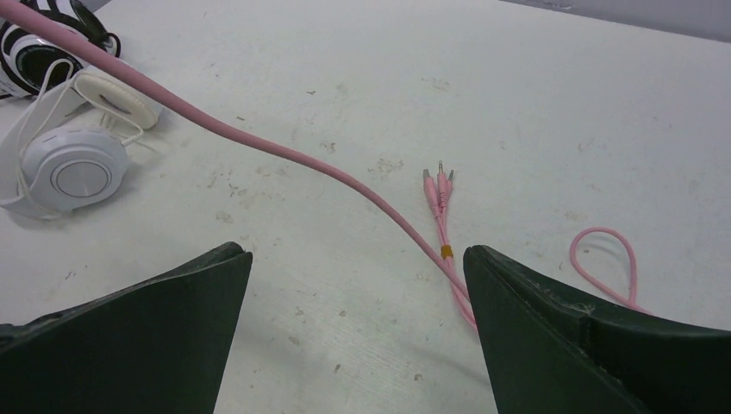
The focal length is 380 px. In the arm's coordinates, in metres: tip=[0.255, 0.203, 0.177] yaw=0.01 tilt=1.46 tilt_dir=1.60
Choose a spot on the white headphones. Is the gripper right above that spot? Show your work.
White headphones: at (65, 163)
Spot straight below the gripper: (378, 352)
Error right in the picture ~ -0.288 m
Error up in the picture ~ 0.158 m
Picture right, in the arm's axes = (cos(yaw), sin(yaw)) = (cos(0.01), sin(0.01)) = (1.000, 0.010)
Picture up, in the arm's axes = (-sin(yaw), cos(yaw)) = (-0.010, 1.000)
Move = error right * picture right + error up * picture up = -0.288 * (1.000, 0.010) + 0.158 * (-0.010, 1.000) = (-0.290, 0.155) m
Target = tip + move = (0.255, 0.203) + (-0.290, 0.155) = (-0.035, 0.358) m
Length of the move = sqrt((-0.290)**2 + 0.155**2) = 0.329 m
Lined up (within 0.02 m)? 0.329 >= 0.02, so no
